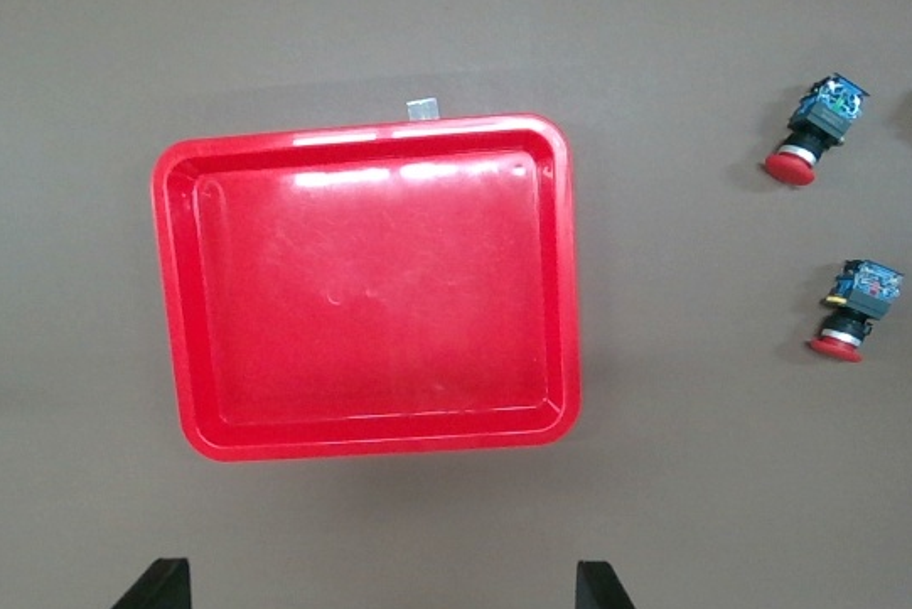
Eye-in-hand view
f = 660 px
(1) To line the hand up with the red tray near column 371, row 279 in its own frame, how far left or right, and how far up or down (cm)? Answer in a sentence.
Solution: The gripper should go 3.7 cm to the left and 6.9 cm up.
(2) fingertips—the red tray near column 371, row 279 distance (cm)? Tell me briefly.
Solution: Around 40.7 cm to the red tray.
